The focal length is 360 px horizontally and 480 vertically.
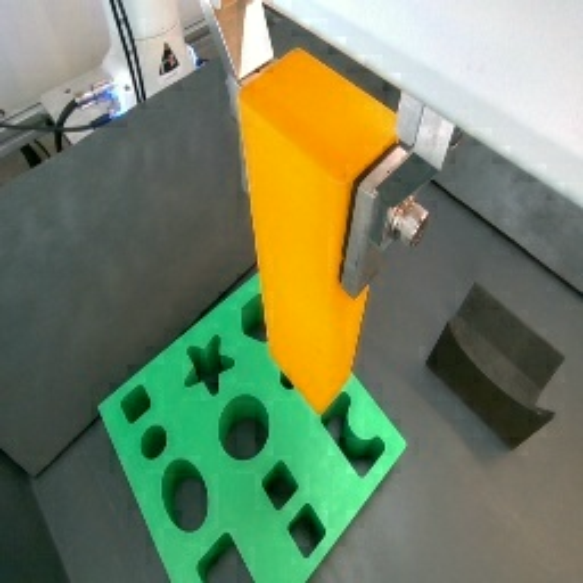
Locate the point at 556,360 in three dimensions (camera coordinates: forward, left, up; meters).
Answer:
(0.445, -0.343, -0.063)

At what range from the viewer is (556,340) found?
47.9 centimetres

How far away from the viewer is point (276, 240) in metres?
0.17

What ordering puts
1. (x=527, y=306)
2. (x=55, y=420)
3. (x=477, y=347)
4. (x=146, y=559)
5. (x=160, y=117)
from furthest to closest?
(x=527, y=306)
(x=477, y=347)
(x=160, y=117)
(x=55, y=420)
(x=146, y=559)

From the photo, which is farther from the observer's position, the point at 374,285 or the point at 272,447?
the point at 374,285

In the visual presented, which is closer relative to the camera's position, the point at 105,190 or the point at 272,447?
the point at 272,447

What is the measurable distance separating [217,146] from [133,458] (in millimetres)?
307

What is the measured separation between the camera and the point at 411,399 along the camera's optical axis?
43.8 centimetres

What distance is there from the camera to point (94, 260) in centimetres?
40.6

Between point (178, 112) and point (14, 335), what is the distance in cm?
26.2

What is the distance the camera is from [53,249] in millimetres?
381

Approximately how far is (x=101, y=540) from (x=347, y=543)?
253 millimetres

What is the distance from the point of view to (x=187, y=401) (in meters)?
0.38

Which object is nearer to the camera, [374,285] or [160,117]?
[160,117]

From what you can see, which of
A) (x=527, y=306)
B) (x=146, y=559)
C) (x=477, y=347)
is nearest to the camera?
(x=146, y=559)

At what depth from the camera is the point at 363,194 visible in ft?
0.38

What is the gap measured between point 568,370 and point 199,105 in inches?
21.40

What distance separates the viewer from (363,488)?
1.128 feet

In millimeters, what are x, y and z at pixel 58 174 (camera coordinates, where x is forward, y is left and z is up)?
(378, 243, 96)

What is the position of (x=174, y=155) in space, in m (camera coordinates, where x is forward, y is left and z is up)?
(0.447, 0.139, 0.130)

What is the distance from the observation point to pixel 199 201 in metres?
0.47

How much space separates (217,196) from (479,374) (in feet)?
1.20
